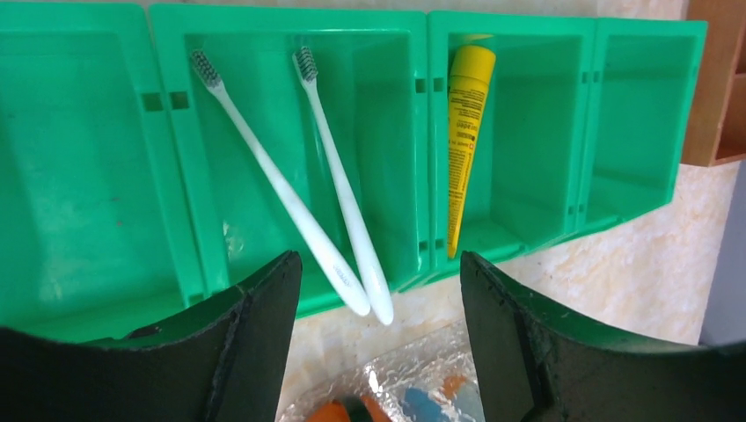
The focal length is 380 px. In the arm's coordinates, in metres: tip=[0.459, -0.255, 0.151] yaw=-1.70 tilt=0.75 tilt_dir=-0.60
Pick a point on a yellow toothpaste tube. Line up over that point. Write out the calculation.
Yellow toothpaste tube: at (464, 141)
Going straight down, the gripper lands at: (306, 202)
Gap right in the image ≈ 0.105 m
Gap up in the image ≈ 0.041 m
Image right, in the arm's axes = (cos(yaw), sin(yaw)) = (cos(-1.70), sin(-1.70)) = (-0.129, -0.992)
Image up, in the arm's axes = (-sin(yaw), cos(yaw)) = (0.992, -0.129)
Move = gap right * image right + gap up * image up = 0.105 * (-0.129, -0.992) + 0.041 * (0.992, -0.129) = (0.027, -0.109) m
Goal = tip + move = (0.459, -0.255) + (0.027, -0.109) = (0.486, -0.364) m
Length of the move = sqrt(0.027^2 + (-0.109)^2) = 0.112 m
Already lined up (within 0.02 m)? 0.112 >= 0.02, so no
